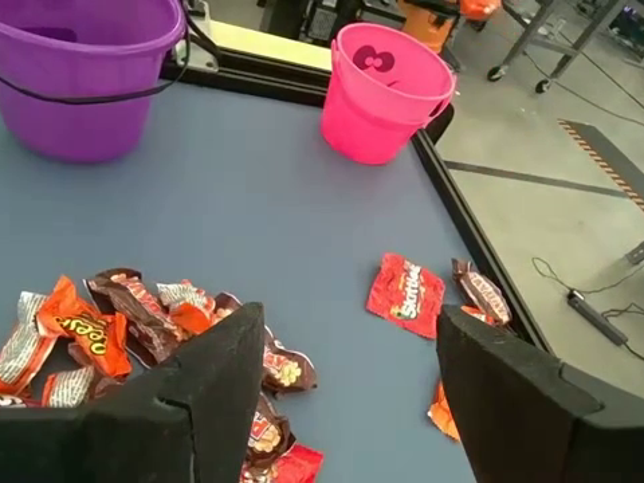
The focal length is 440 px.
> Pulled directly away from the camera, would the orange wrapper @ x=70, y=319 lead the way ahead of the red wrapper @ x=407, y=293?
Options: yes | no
no
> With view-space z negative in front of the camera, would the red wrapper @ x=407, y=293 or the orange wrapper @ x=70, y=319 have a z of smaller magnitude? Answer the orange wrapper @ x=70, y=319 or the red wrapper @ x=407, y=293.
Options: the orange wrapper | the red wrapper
the orange wrapper
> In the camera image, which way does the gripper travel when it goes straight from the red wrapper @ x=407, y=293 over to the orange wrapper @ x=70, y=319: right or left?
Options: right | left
left
